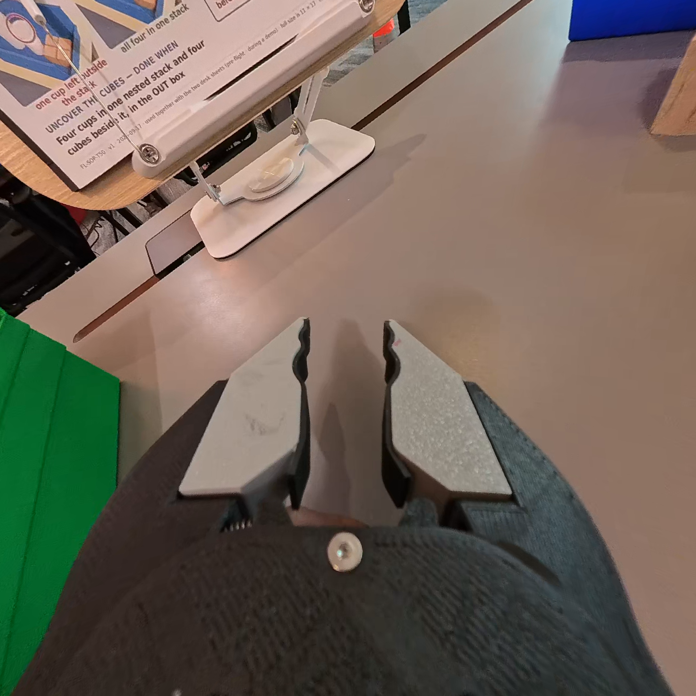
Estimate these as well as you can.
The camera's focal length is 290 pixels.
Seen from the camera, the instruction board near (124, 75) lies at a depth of 0.19 m.
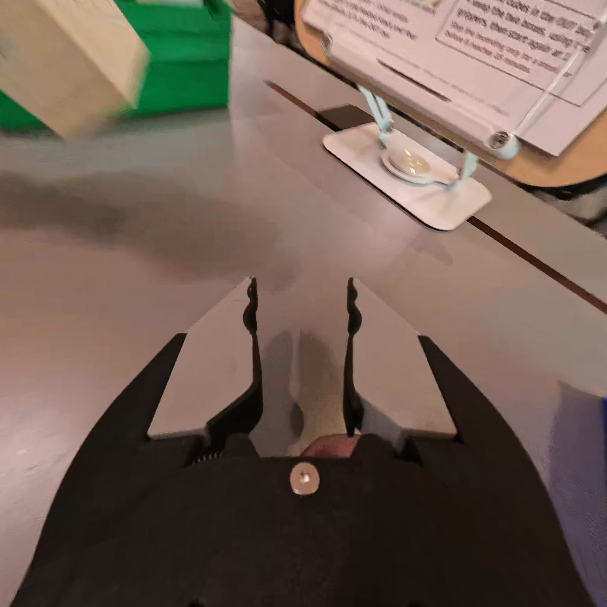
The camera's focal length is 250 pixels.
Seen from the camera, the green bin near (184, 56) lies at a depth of 0.31 m.
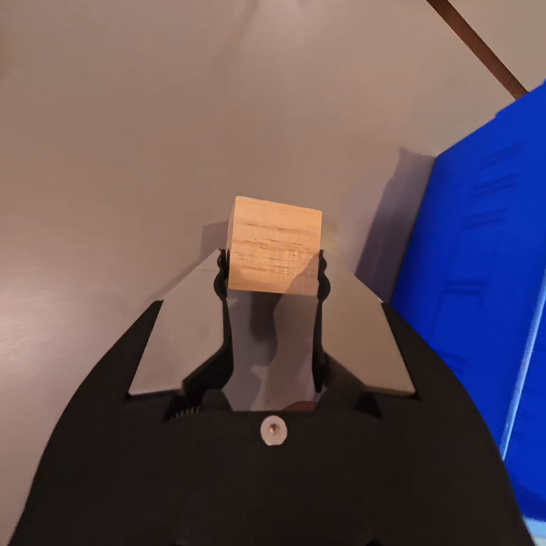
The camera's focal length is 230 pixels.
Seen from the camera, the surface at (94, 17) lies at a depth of 0.15 m.
